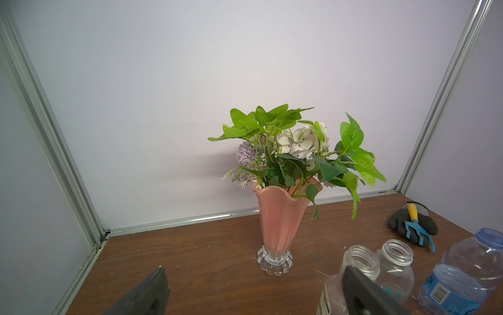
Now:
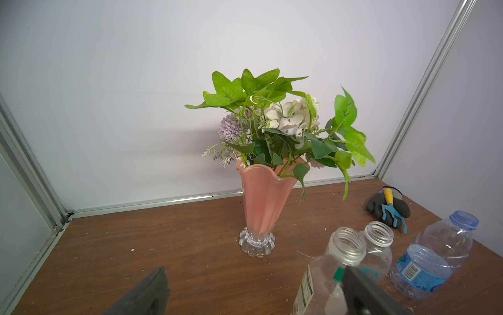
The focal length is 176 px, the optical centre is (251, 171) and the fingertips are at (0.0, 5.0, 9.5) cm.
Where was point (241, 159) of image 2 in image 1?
[257, 182]
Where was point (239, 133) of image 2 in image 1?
[255, 157]
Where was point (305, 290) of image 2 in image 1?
[322, 309]
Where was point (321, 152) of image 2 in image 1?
[330, 174]
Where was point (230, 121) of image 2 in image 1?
[246, 147]
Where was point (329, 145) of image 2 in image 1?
[339, 166]
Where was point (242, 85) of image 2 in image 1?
[256, 118]
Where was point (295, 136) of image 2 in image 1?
[306, 159]
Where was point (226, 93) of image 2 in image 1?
[242, 125]
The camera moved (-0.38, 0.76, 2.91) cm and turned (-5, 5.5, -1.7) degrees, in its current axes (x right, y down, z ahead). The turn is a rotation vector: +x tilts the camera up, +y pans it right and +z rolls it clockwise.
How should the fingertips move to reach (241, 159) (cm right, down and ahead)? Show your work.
Same point in image 1: (257, 182)
Lens distortion: small
With the camera's turn undone = (257, 182) rotated by (5, -5.5, 1.7) degrees = (240, 167)
Disparity in y = 167 - 159 = 8 px, too small to triangulate
Estimated depth ≈ 30.0 cm
Right of the camera ≈ -1.7 cm
Down from the camera ≈ -1.8 cm
From the fingertips = (right, down, depth) - fingertips = (-1.7, -1.8, 30.0) - (0.0, 5.0, 9.5) = (-1.7, -6.8, 20.5) cm
Would closing now pinch that exact spot? no
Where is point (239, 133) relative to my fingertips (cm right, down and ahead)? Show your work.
Same point in image 1: (255, 157)
Lens distortion: small
With the camera's turn undone = (255, 157) rotated by (5, -5.5, 1.7) degrees = (239, 141)
Disparity in y = 141 - 133 = 8 px, too small to triangulate
Estimated depth ≈ 31.7 cm
Right of the camera ≈ -2.2 cm
Down from the camera ≈ -6.4 cm
From the fingertips = (right, down, depth) - fingertips = (-2.2, -6.4, 31.7) - (0.0, 5.0, 9.5) = (-2.2, -11.4, 22.2) cm
Would closing now pinch that exact spot? no
